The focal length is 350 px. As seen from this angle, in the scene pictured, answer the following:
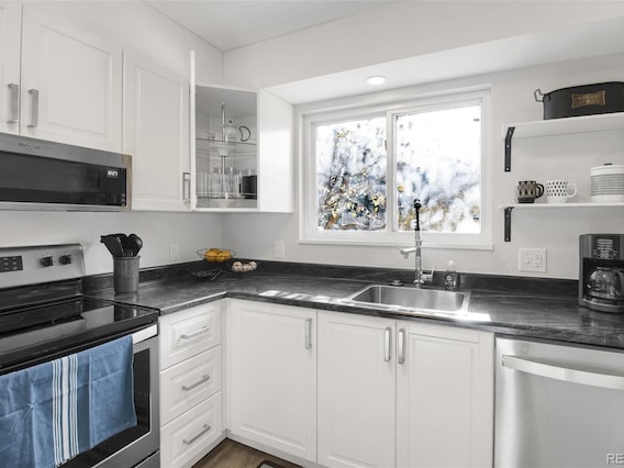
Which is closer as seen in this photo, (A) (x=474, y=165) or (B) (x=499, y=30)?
(B) (x=499, y=30)

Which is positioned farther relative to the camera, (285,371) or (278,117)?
(278,117)

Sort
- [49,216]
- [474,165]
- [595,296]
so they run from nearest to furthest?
1. [595,296]
2. [49,216]
3. [474,165]

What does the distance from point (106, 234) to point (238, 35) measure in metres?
1.48

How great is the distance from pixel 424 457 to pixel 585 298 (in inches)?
39.6

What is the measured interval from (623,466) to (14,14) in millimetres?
2759

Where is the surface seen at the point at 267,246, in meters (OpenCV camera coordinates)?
(-0.33, 0.10, 2.67)

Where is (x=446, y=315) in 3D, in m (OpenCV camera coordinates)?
(0.56, 0.34, 1.42)

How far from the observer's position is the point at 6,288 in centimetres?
154

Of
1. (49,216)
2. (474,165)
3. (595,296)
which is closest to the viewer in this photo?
(595,296)

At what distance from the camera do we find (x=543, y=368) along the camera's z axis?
1228 millimetres

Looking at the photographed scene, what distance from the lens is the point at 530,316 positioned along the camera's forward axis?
140cm

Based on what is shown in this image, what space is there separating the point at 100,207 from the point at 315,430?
1.47 metres

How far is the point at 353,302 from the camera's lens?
167 centimetres

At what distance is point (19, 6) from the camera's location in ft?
4.52

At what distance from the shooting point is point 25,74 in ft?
4.59

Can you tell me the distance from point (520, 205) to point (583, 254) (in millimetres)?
339

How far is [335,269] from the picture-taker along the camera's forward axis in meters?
2.37

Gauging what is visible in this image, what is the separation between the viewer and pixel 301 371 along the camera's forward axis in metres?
1.76

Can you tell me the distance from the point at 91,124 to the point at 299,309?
1.28 metres

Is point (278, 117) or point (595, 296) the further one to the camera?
point (278, 117)

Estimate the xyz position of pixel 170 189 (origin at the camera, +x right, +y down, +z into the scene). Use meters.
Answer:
(-0.78, -0.25, 1.97)

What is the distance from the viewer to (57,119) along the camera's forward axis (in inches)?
59.0
